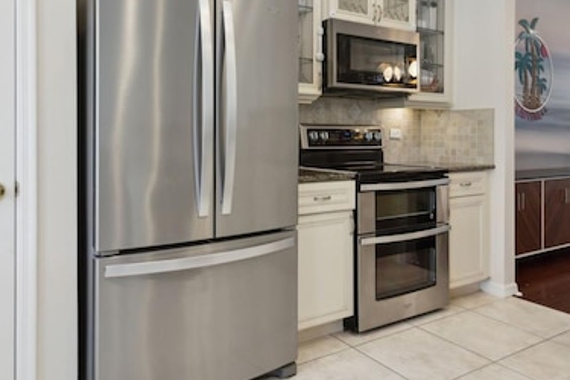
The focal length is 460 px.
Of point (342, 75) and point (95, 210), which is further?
point (342, 75)

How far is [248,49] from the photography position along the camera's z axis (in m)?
1.96

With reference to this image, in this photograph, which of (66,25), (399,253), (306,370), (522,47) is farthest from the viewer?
(522,47)

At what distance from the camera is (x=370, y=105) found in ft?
11.5

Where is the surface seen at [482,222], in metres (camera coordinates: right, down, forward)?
(1.42, 0.22, 3.41)

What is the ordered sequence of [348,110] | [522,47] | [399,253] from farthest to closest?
[522,47], [348,110], [399,253]

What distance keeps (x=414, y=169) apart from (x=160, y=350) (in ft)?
6.07

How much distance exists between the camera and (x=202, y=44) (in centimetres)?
182

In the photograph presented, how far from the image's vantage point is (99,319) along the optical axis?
1.75 m

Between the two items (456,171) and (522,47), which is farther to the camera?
(522,47)

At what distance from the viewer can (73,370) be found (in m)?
1.82

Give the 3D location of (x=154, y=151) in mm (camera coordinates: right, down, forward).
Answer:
(-508, -154, 1770)

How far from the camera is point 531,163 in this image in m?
4.83

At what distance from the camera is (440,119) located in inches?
148

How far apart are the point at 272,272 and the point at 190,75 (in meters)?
0.97

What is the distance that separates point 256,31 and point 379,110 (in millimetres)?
1818

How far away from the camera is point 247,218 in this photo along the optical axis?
205 cm

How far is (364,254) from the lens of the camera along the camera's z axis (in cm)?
271

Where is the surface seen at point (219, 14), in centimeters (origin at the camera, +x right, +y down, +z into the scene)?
(-27, -74, 185)

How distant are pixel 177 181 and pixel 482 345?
1936mm

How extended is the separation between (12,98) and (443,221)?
252cm

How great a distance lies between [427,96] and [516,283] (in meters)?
1.58

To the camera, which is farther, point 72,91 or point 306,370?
point 306,370
